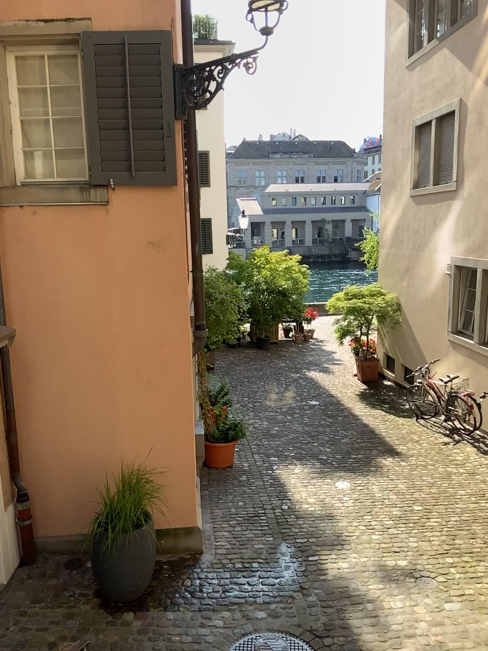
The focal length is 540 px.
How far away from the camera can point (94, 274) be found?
15.9ft

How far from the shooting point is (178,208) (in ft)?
15.6

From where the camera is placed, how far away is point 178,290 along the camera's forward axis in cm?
487

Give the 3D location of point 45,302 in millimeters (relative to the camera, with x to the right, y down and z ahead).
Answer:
(-1800, -189, 4891)

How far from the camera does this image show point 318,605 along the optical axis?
14.7 ft

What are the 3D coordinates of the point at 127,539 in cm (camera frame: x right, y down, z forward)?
(-95, 174, 437)

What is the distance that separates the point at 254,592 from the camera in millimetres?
4703

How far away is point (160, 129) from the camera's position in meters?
4.61

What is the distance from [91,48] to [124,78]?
1.17 feet

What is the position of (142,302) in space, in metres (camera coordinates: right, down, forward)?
(-0.93, -0.19, 4.91)

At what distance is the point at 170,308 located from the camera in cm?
491

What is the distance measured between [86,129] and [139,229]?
3.08ft

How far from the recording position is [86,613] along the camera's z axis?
448 cm

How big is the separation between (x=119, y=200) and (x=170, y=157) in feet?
1.94

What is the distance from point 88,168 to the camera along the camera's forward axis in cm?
470
